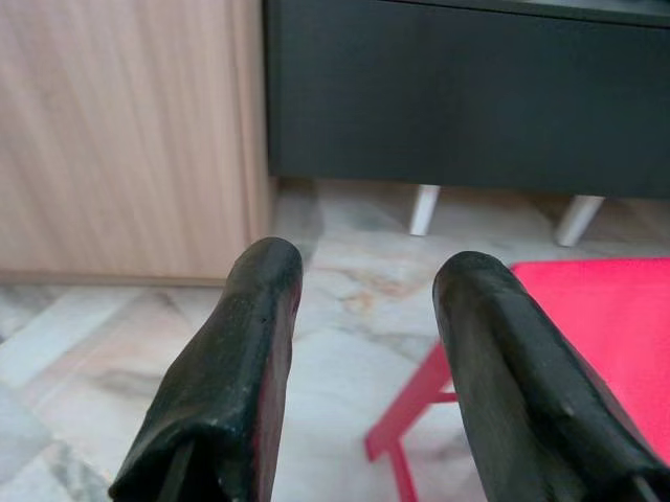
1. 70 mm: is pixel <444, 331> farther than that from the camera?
Yes
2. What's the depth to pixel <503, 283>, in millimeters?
Roughly 84 mm
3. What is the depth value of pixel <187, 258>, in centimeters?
Roughly 76.1 cm
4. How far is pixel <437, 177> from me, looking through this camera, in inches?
Roughly 33.4 in
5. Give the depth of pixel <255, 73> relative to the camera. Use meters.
Roughly 0.617 m
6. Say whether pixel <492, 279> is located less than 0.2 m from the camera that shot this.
Yes
